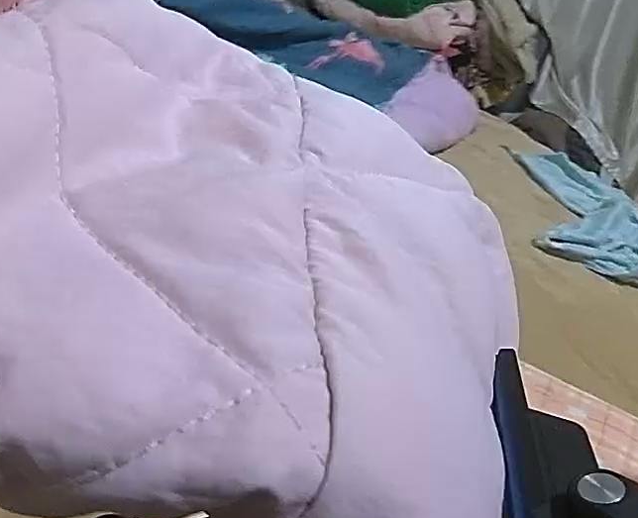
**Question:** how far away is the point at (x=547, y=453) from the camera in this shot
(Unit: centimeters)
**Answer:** approx. 8.1 centimeters

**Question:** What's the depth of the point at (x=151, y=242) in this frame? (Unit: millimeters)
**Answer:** approx. 59 millimeters

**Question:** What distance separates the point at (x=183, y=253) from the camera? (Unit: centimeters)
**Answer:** approx. 6.0 centimeters

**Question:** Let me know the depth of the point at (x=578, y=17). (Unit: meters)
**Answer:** approx. 2.302 meters

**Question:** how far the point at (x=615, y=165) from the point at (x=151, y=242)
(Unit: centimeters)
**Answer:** approx. 257.1 centimeters

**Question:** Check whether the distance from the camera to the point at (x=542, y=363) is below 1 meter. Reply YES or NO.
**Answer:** YES

